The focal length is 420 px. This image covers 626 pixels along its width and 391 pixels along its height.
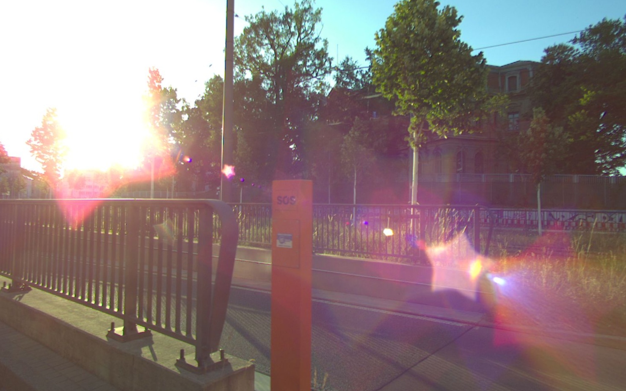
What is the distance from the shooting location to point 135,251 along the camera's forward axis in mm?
12124

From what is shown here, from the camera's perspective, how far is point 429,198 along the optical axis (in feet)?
130

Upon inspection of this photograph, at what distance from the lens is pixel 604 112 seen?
4127 cm

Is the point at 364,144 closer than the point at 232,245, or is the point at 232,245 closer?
the point at 232,245

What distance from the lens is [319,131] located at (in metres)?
39.7

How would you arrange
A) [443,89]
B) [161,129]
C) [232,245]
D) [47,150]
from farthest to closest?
[47,150], [161,129], [232,245], [443,89]

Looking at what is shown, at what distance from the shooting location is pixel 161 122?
15421 millimetres

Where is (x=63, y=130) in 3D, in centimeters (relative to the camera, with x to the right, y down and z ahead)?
(-1291, -324, 2070)

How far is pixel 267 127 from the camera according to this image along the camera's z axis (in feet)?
142

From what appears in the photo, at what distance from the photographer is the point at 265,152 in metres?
45.4

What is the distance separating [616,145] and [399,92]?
37040mm

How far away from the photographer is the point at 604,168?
1526 inches

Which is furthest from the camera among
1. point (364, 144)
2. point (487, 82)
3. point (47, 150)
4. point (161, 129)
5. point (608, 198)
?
point (608, 198)

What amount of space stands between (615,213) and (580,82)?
17744 millimetres

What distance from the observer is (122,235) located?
13.0m

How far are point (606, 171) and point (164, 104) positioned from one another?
41265 millimetres

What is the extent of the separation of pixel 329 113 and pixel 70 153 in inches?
1082

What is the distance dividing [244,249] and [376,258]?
293cm

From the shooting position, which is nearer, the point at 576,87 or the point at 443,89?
the point at 443,89

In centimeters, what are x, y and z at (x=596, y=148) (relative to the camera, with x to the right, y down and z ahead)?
(2468, -404, 3948)

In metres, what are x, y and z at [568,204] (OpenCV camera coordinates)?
(18.86, 0.61, 33.34)

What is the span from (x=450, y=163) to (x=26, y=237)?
55549mm
